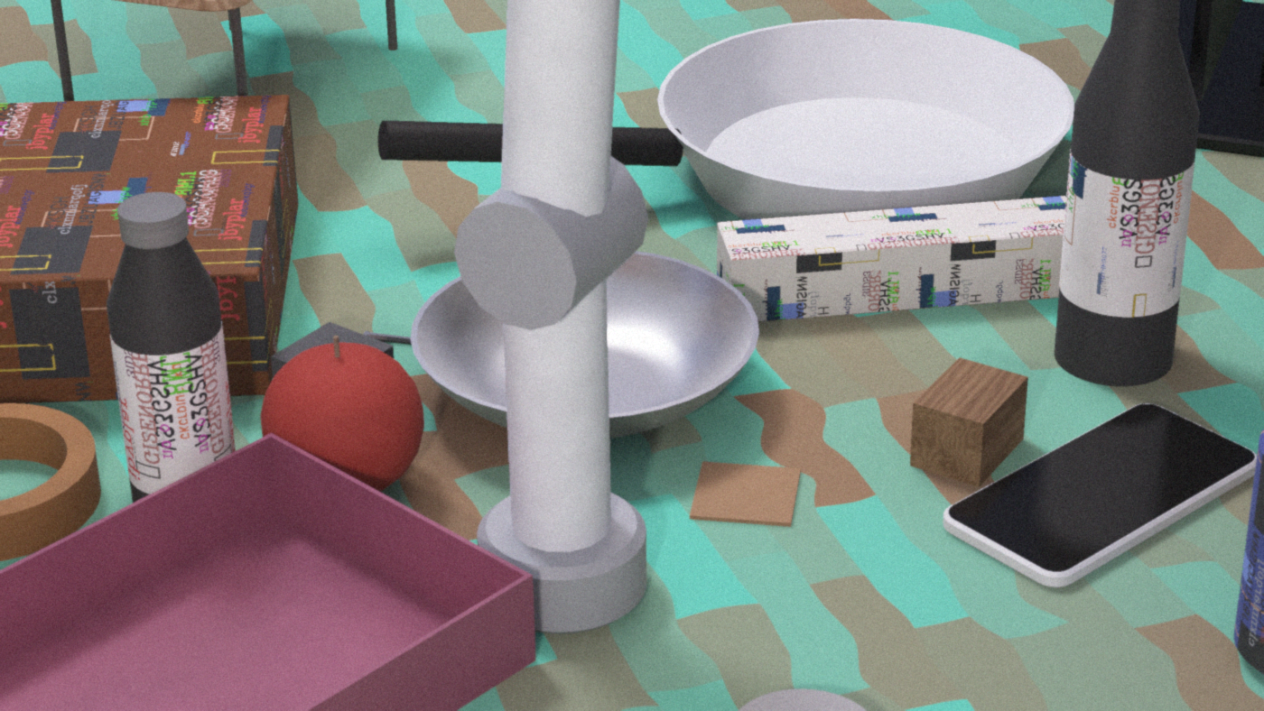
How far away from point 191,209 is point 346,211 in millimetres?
163

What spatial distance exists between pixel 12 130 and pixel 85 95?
21.4 cm

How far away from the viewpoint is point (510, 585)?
1.057m

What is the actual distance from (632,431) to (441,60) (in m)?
0.505

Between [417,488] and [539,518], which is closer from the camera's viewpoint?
[539,518]

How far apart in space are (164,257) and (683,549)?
0.875 ft

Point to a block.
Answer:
(968, 421)

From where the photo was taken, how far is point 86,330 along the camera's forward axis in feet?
4.120

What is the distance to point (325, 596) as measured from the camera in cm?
112.3

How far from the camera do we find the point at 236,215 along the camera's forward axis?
51.16 inches

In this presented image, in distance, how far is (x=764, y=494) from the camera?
1192mm

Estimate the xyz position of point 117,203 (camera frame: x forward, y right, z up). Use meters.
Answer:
(1.313, -0.265, 0.078)

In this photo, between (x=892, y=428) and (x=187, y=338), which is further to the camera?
(x=892, y=428)

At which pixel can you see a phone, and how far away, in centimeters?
(1100, 494), 117.6 centimeters

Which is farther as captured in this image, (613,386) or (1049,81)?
(1049,81)

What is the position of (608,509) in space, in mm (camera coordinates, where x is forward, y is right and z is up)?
(1104, -10, -67)

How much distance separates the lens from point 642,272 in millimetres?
1326

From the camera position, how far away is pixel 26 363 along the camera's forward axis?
1263 mm

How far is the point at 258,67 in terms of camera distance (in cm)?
163.6
